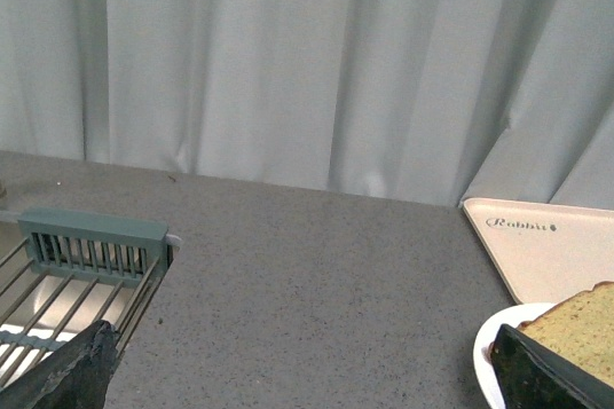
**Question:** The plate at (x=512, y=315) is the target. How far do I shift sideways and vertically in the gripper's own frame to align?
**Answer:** 0.231 m to the right and 0.197 m down

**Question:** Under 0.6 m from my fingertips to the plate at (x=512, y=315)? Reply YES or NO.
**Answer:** YES

